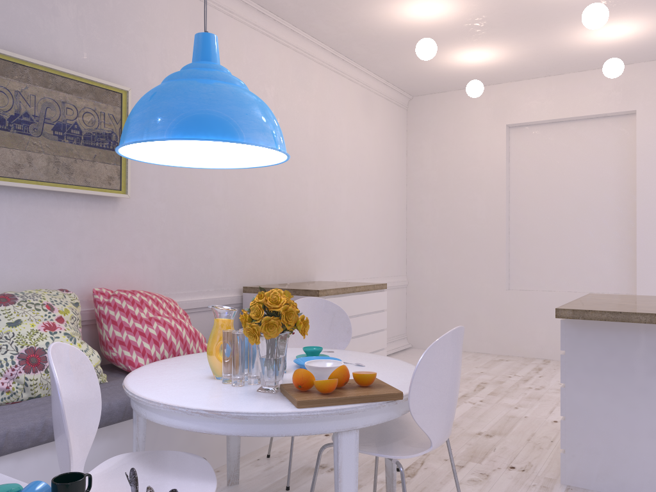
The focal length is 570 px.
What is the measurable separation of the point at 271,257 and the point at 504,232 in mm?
2854

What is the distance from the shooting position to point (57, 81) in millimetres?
2867

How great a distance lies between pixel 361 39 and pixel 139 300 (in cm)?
308

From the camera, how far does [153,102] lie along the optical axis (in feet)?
5.56

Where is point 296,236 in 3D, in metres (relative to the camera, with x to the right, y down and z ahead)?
(-0.27, -0.08, 4.76)

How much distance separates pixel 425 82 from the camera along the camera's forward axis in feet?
20.1

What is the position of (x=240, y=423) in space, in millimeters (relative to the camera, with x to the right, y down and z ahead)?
(-256, 521, 1664)

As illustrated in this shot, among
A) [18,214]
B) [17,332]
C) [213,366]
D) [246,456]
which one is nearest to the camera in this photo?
[213,366]

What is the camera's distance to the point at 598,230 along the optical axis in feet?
18.9

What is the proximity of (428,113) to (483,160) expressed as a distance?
88 centimetres

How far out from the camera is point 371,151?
5.94 m

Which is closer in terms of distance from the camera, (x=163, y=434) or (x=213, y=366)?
(x=213, y=366)

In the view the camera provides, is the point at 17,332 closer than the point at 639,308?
Yes

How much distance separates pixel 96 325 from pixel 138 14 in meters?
1.84

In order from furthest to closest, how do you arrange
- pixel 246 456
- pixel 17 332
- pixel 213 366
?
pixel 246 456
pixel 17 332
pixel 213 366

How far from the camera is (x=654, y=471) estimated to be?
2.49 metres

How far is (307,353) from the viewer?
2.44m

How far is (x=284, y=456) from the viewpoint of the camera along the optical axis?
9.97 feet

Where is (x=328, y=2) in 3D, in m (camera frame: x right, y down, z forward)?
(0.00, -1.79, 4.17)

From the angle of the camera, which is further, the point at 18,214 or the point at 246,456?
the point at 246,456

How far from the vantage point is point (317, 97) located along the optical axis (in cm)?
505

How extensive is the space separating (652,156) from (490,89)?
176 cm

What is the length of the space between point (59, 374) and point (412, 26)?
3.99 m
